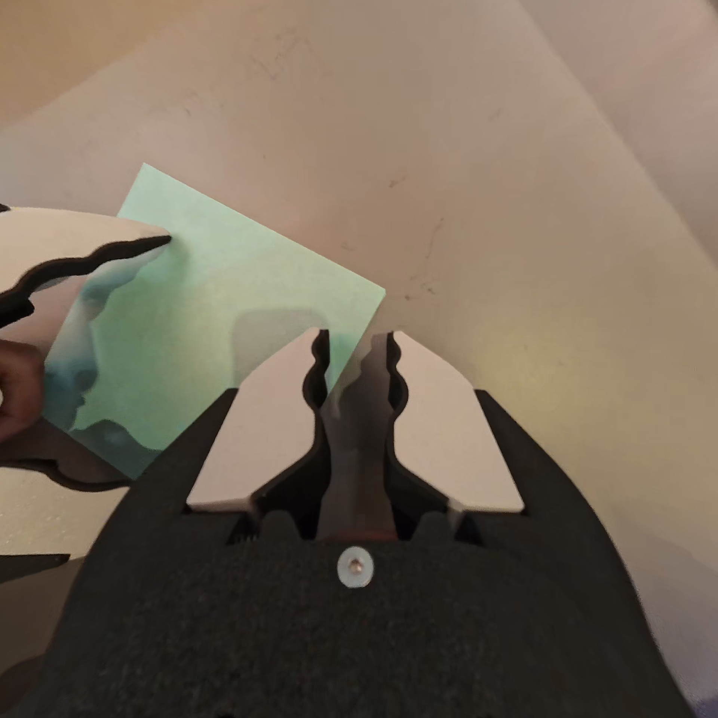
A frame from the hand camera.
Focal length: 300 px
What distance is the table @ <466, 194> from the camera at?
It's 0.144 meters away.

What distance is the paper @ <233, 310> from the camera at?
It's 0.159 meters away.

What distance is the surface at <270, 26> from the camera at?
It's 0.159 meters away.

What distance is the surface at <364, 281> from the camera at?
It's 0.149 meters away.

